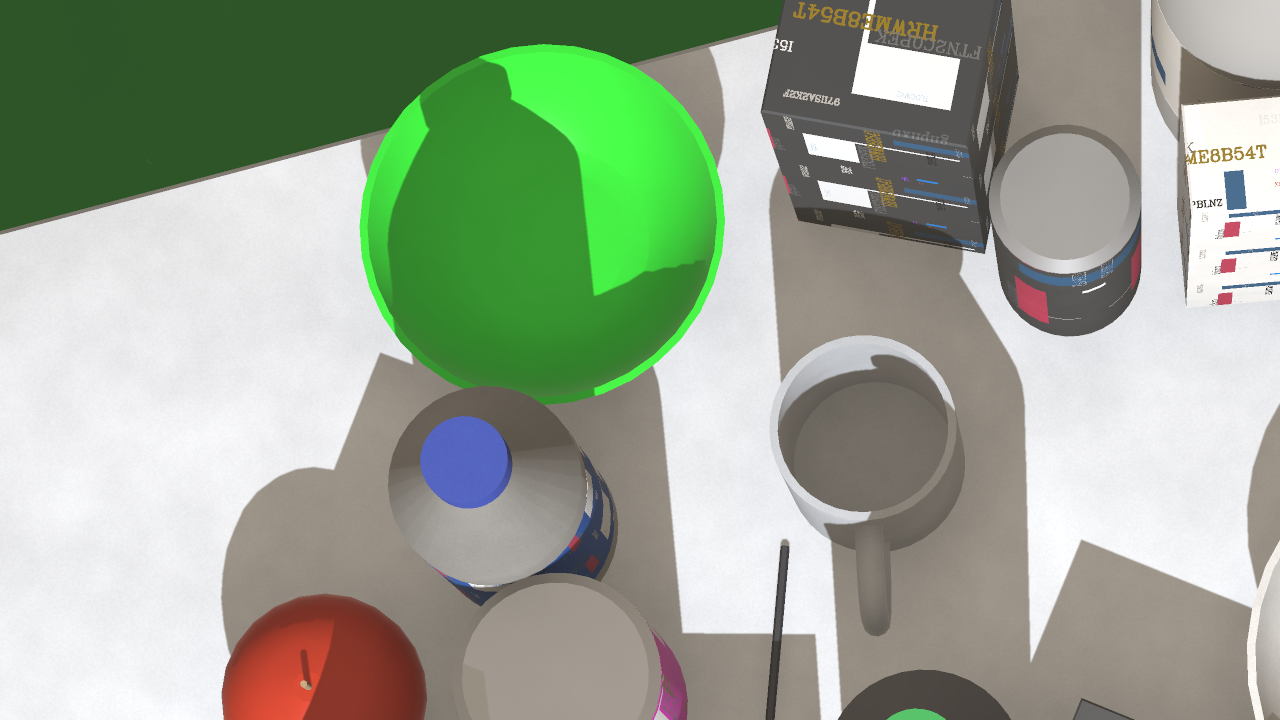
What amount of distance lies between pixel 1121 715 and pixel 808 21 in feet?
0.909

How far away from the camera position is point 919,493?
170.8cm

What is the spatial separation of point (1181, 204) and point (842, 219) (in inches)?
5.25

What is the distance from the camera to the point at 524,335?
181.6 cm

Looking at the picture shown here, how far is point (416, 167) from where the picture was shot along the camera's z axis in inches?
71.37

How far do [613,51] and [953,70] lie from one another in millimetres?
1056

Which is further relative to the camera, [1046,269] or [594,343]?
[594,343]

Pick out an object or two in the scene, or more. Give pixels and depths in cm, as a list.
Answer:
- bottle (499, 493): 164.5 cm
- mug (869, 454): 179.7 cm

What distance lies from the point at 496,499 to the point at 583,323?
0.175m

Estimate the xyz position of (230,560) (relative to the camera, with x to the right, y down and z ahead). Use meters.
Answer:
(-0.155, 0.076, 1.819)

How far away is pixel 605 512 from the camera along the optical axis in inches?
69.36

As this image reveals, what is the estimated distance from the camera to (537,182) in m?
1.827

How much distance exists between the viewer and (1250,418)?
1.789 m

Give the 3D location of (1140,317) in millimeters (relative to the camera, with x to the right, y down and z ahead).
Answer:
(187, -16, 1799)

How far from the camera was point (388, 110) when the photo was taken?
2683 millimetres

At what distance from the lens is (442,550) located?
1.677 m

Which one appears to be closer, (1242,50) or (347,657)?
(1242,50)

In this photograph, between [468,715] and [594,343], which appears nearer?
[468,715]
